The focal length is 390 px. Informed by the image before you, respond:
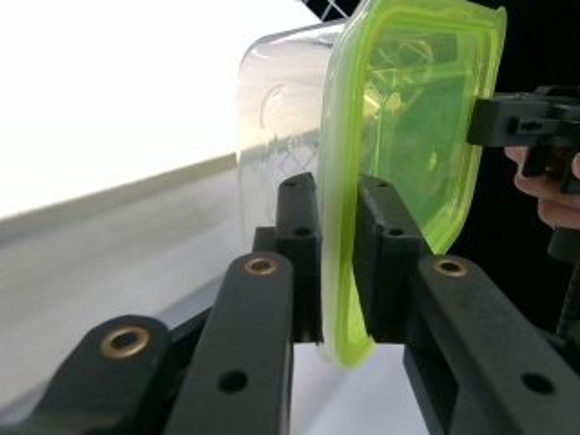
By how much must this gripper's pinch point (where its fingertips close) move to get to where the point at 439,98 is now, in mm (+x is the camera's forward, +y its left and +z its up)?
(84, -65, 54)

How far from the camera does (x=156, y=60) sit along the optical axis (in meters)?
0.52

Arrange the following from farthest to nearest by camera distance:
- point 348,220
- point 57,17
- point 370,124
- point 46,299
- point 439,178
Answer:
point 57,17
point 46,299
point 439,178
point 370,124
point 348,220

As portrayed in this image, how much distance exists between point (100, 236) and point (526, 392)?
35.3cm

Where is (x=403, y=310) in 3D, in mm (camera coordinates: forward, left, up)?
(85, -25, -21)

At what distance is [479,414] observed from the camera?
0.05 metres

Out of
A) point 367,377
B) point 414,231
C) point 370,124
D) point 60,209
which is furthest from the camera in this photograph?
point 367,377

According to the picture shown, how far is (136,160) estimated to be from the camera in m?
0.41

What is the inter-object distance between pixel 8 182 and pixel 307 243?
344 mm

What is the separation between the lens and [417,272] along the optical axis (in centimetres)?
7.5

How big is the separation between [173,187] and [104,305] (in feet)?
0.48

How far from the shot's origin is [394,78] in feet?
0.58

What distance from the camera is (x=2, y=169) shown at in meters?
0.34

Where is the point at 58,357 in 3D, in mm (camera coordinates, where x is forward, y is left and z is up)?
(277, 160, -97)

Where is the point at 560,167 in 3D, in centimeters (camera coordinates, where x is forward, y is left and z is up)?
(24.4, -17.5, 3.2)

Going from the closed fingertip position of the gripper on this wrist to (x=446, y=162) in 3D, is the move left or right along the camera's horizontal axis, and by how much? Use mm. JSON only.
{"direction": "right", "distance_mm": 76}

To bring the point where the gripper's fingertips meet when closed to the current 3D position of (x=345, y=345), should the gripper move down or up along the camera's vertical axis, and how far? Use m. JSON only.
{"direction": "down", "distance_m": 0.046}

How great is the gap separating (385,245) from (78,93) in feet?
1.44

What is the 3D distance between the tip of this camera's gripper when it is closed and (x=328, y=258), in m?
0.02

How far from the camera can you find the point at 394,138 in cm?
18.9

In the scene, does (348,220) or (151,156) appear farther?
(151,156)

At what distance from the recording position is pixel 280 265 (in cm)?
7.6

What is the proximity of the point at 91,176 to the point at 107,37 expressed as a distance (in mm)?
228

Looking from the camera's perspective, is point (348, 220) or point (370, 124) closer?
point (348, 220)

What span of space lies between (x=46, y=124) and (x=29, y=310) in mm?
187

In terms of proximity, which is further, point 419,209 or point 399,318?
point 419,209

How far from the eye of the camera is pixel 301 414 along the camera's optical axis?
34.7cm
